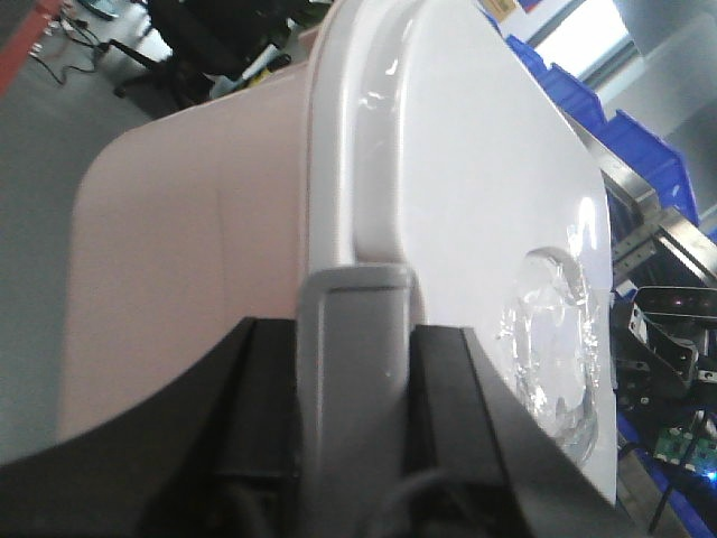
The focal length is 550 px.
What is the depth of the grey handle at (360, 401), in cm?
9.3
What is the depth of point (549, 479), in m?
0.068
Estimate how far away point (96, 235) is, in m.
0.354
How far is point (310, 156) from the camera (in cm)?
25.3
